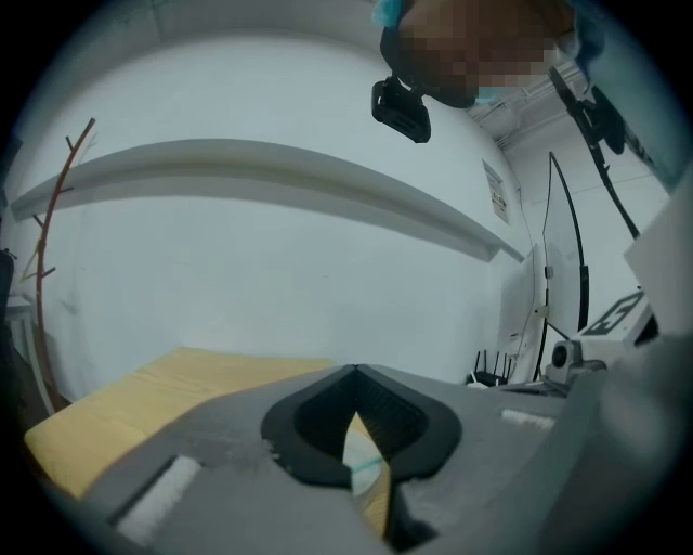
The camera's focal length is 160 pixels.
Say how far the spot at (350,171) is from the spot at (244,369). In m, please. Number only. 0.767
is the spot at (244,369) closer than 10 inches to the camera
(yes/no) no
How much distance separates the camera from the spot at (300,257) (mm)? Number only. 585
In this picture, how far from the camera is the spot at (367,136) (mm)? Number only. 540
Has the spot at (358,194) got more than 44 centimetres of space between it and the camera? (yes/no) yes
